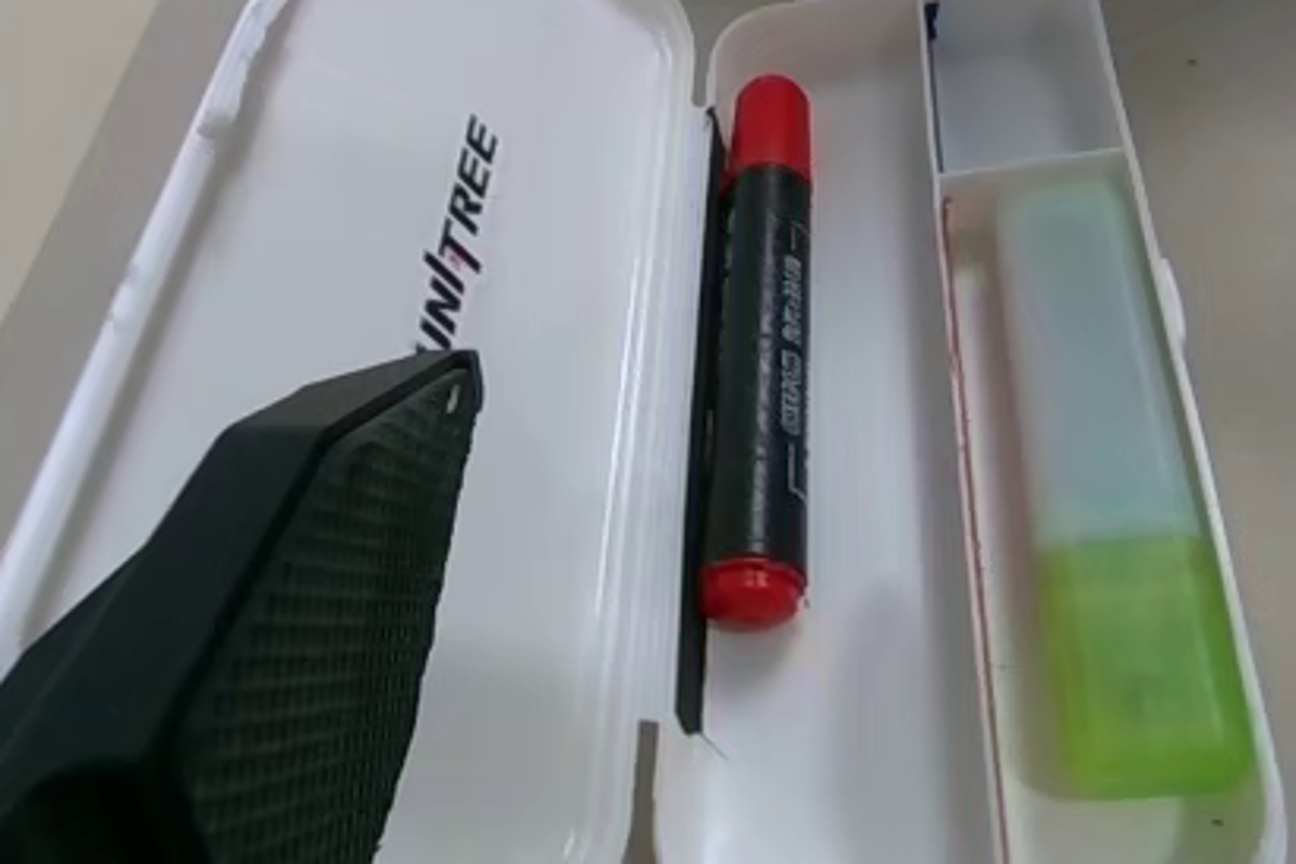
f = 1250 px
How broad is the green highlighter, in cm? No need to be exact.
Roughly 3 cm
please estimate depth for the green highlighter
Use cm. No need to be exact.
Roughly 19 cm
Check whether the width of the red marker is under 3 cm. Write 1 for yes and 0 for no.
1
